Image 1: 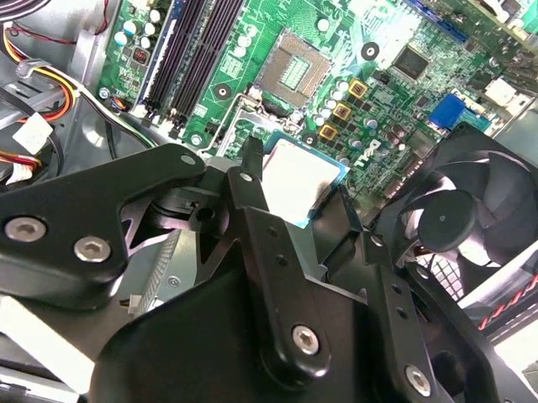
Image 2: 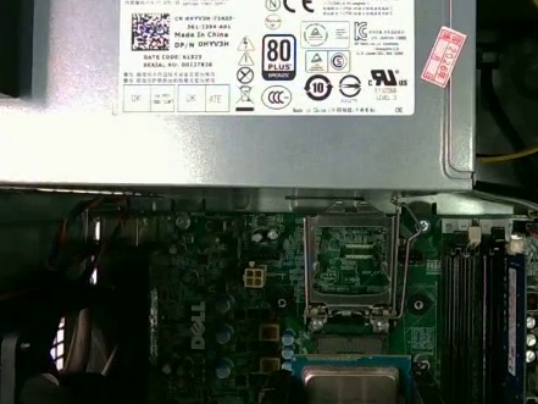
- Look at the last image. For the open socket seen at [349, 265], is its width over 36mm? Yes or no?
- yes
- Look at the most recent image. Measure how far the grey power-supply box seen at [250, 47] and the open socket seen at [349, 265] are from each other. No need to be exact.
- Best guess: 162mm.
